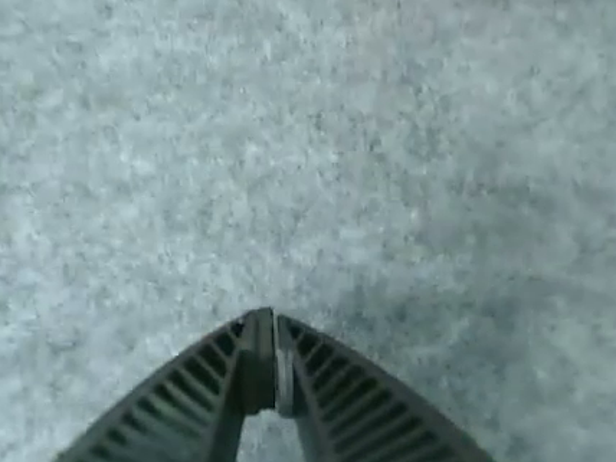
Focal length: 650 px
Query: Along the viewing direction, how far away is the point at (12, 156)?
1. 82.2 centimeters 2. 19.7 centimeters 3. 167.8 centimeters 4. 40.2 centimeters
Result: 2
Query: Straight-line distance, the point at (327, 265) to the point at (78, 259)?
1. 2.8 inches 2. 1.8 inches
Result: 1
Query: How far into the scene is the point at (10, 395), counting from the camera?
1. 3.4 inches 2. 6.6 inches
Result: 2
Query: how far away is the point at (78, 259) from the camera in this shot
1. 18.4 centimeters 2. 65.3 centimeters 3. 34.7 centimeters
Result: 1
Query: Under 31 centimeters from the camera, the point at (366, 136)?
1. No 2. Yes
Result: 2
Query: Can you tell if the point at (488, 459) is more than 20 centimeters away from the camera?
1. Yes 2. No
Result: 2
